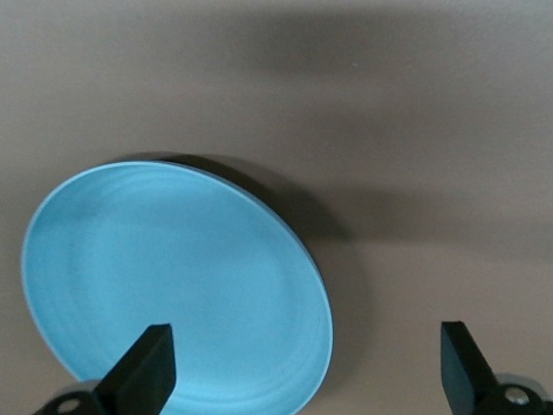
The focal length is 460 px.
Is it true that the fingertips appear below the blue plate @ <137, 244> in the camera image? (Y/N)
Y
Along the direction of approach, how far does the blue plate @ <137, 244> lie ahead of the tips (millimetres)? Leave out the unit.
131
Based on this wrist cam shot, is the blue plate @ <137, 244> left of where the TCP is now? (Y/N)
Y
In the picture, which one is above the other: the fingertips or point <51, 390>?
the fingertips
